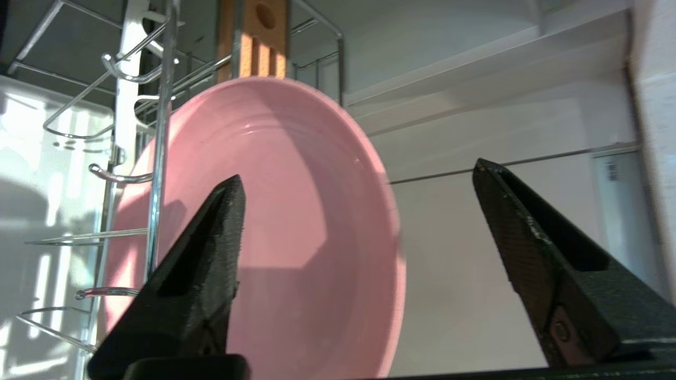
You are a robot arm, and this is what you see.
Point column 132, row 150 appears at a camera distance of 0.26 m.
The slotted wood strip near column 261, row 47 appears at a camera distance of 0.28 m.
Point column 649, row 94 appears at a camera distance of 0.27 m.
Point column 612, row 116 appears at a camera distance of 0.30 m.
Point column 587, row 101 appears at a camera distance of 0.31 m.
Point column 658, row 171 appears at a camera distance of 0.26 m.
